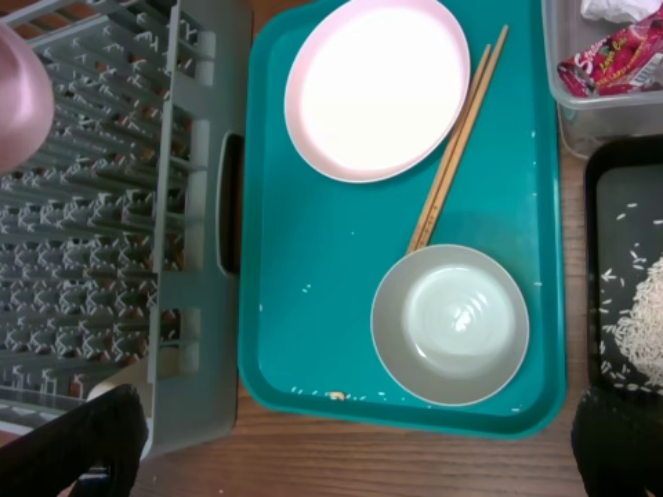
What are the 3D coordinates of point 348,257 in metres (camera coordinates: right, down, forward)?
(0.017, 0.009, 0.427)

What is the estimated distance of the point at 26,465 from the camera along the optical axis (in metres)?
0.066

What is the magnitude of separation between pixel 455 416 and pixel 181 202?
1.042 ft

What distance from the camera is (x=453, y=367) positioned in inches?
14.39

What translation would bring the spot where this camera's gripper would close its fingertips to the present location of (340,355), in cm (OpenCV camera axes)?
(0.4, 6.6, 32.7)

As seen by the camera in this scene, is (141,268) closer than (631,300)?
No

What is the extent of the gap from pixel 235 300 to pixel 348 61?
27.1cm

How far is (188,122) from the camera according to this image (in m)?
0.451

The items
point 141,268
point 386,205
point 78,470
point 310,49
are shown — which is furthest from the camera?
point 141,268

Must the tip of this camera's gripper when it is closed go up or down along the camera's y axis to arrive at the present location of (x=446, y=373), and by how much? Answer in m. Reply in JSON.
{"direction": "down", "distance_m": 0.069}

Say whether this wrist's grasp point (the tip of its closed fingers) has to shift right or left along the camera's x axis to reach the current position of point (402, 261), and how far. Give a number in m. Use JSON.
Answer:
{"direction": "right", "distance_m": 0.052}

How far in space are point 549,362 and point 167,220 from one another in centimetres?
34.8

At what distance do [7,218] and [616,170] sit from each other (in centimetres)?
77.1

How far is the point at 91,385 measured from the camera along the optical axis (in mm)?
518

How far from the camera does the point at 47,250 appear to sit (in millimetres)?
615

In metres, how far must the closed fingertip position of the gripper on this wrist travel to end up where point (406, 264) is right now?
0.275

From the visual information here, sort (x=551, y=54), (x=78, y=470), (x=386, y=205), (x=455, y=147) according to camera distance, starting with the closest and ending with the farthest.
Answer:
1. (x=78, y=470)
2. (x=551, y=54)
3. (x=455, y=147)
4. (x=386, y=205)

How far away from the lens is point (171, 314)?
420 mm

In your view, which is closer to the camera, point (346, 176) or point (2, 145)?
point (2, 145)

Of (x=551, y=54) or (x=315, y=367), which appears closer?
(x=551, y=54)

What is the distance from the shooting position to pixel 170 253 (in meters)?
0.428

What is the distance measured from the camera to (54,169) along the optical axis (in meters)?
0.631

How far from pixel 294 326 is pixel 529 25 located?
346 mm

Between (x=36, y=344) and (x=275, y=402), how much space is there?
36.3cm

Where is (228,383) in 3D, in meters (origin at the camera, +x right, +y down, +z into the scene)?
(-0.105, 0.138, 0.467)

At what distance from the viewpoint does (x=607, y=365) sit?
0.319 meters

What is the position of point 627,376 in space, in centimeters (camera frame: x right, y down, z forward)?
(21.5, 9.3, 31.2)
